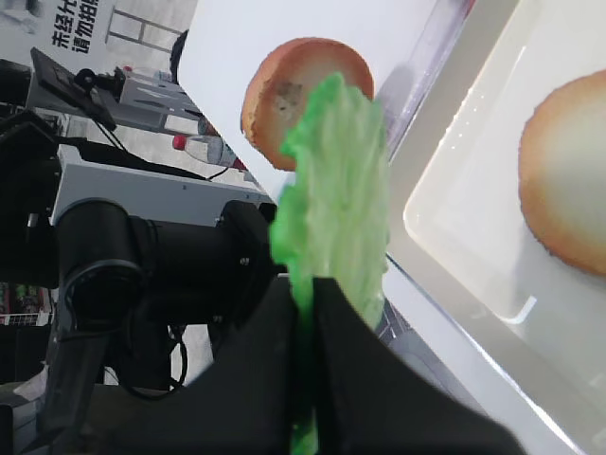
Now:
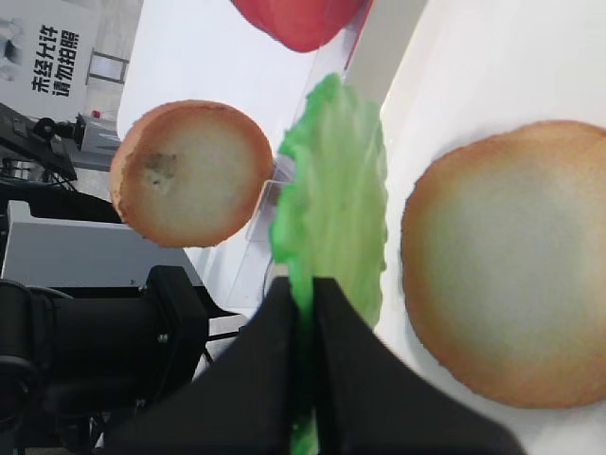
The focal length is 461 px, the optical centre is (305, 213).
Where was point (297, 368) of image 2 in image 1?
on the gripper
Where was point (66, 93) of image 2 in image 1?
[86, 50]
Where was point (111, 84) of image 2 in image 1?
[129, 44]
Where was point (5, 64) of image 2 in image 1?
[26, 17]
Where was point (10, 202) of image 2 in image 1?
[61, 146]
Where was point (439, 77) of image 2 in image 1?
[555, 22]
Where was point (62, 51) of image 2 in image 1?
[83, 7]
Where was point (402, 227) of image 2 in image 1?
[521, 145]
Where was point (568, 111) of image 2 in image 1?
out of view
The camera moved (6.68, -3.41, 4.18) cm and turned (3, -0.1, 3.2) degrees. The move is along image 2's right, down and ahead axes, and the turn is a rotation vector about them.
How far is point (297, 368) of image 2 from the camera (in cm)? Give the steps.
In image 1: it moves with the camera, so can't triangulate
Estimated depth ≈ 10.4 cm
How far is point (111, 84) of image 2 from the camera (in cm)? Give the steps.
In image 1: (129, 44)
Lens distortion: small
Corrected for the turn = (129, 44) rotated by (-3, 0.1, -3.2) degrees = (125, 81)
Parallax in x = 125 − 111 = 14 px
Pixels from centre = 125 − 305 = -180 px
Depth = (focal length × move right − pixels from centre × move ahead) ÷ parallax = (461 × 6.68 − (-180) × 4.18) ÷ 14 = (3079.48 − (-752.4)) ÷ 14 = 3831.88 ÷ 14 = 273.7 cm
